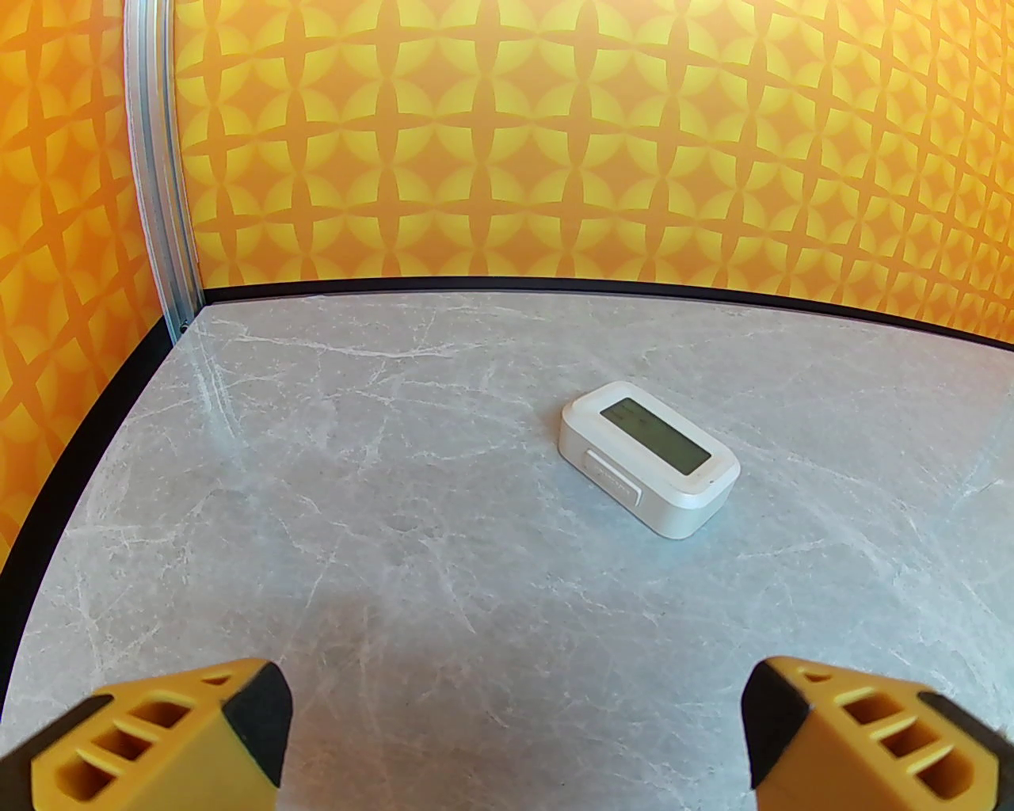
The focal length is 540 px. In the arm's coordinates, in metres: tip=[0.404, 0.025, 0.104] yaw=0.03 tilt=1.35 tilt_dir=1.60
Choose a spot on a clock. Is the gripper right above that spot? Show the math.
Clock: at (649, 455)
Going straight down, the gripper lands at: (474, 776)
Gap right in the picture ≈ 0.082 m
Gap up in the picture ≈ 0.135 m
Picture right, in the arm's axes = (cos(yaw), sin(yaw)) = (cos(0.03), sin(0.03)) = (1.000, 0.030)
Picture up, in the arm's axes = (-sin(yaw), cos(yaw)) = (-0.030, 1.000)
Move = gap right * picture right + gap up * picture up = 0.082 * (1.000, 0.030) + 0.135 * (-0.030, 1.000) = (0.078, 0.137) m
Goal = tip + move = (0.404, 0.025) + (0.078, 0.137) = (0.482, 0.162) m
Distance to move = sqrt(0.078^2 + 0.137^2) = 0.158 m
Lined up (within 0.02 m)? 0.158 >= 0.02, so no
